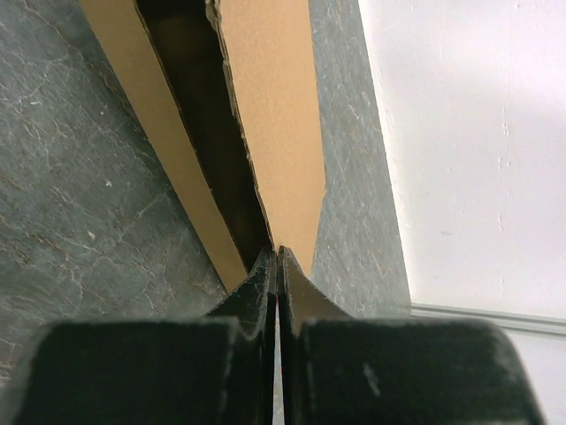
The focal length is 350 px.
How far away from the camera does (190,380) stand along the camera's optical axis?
0.031 meters

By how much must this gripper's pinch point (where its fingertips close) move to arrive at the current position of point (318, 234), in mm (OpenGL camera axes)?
(42, -4, -217)

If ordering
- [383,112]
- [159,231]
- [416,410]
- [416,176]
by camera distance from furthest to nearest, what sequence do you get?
[416,176] → [383,112] → [159,231] → [416,410]

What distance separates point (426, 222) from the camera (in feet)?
2.228

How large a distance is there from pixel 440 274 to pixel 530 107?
1.212 ft

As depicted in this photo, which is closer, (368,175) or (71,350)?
(71,350)

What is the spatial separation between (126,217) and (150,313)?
5.4 cm

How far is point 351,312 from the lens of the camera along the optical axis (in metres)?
0.447

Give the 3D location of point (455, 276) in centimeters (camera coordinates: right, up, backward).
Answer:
(36.4, -13.3, -72.0)

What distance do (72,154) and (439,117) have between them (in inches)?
21.83

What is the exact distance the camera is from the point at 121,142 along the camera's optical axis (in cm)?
17.4

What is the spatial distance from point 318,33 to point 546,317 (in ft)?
2.294

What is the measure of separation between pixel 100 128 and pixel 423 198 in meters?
0.605

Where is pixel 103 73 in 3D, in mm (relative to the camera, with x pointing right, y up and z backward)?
(-86, 68, -167)

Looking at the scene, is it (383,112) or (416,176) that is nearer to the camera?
(383,112)

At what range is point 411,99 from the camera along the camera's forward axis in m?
0.566

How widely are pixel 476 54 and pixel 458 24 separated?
50 mm

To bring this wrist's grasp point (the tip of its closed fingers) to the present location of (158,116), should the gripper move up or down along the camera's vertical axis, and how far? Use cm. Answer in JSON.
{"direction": "up", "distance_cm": 5.8}

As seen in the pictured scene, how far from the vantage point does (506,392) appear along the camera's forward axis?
0.098ft

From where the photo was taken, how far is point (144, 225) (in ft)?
0.606

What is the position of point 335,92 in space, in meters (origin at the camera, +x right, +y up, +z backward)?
(0.065, 0.145, -0.415)

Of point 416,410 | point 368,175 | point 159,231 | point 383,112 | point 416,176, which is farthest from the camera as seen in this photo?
point 416,176

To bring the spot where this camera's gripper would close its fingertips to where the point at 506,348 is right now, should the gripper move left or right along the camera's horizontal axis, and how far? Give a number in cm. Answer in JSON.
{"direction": "right", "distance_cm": 2.4}

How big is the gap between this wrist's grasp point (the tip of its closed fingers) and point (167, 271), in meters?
0.080

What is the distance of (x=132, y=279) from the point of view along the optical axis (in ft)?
0.581

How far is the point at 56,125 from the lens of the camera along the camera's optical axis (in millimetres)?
148
